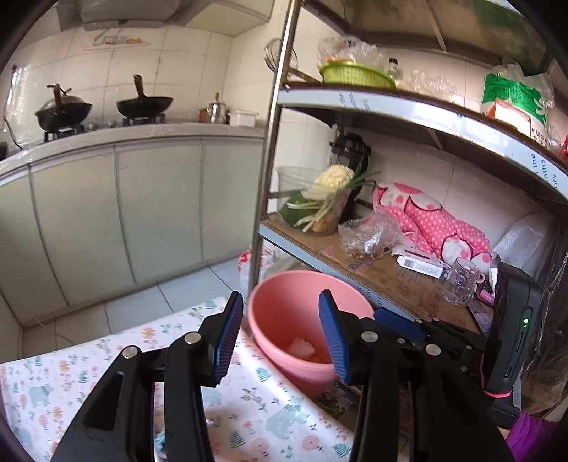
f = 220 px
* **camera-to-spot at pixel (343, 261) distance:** 49.9 cm
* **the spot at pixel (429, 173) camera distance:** 59.8 cm
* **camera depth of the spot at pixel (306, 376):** 27.9 cm
